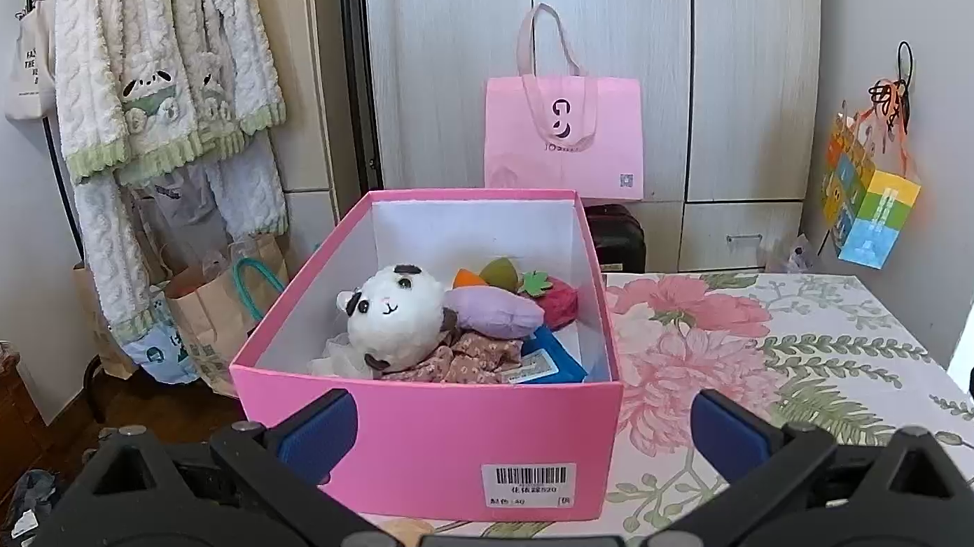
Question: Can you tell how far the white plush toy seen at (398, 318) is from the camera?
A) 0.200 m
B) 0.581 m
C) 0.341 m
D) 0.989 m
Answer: C

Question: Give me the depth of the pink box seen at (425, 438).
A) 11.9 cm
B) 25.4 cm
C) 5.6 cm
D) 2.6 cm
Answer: B

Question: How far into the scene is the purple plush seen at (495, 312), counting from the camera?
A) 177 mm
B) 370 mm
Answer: B

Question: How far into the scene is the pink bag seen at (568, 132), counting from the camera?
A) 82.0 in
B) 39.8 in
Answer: B

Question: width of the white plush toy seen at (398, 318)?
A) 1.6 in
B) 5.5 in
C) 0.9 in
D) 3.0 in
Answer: D

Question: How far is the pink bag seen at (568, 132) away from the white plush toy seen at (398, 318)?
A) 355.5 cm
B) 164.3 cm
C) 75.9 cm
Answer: C

